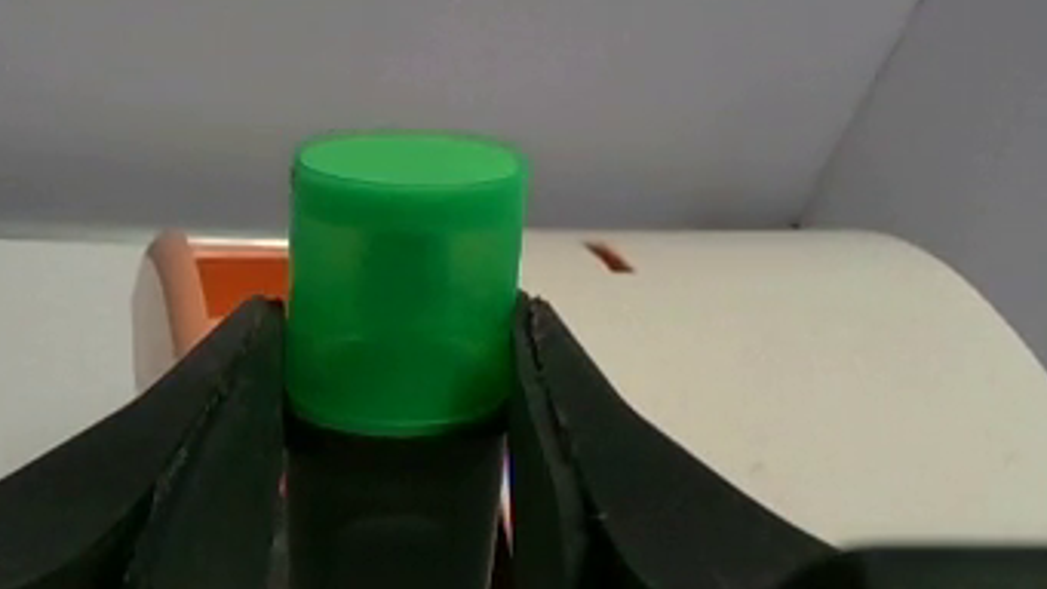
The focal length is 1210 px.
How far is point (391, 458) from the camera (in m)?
0.133
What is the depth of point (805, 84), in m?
0.693
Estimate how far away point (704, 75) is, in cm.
67.3
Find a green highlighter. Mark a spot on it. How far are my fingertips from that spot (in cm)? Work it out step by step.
Where the fingertips would meet: pixel (398, 330), depth ≈ 14.9 cm
Green highlighter: pixel (403, 216), depth ≈ 12.5 cm
Forward = object depth − fingertip depth = 12.5 − 14.9 = -2.4 cm
Right of the fingertips ≈ 0.2 cm
Down from the fingertips ≈ -1.4 cm
Straight-line distance = √(forward² + right² + down²) = √((-2.4)² + 0.2² + (-1.4)²) = 2.8 cm
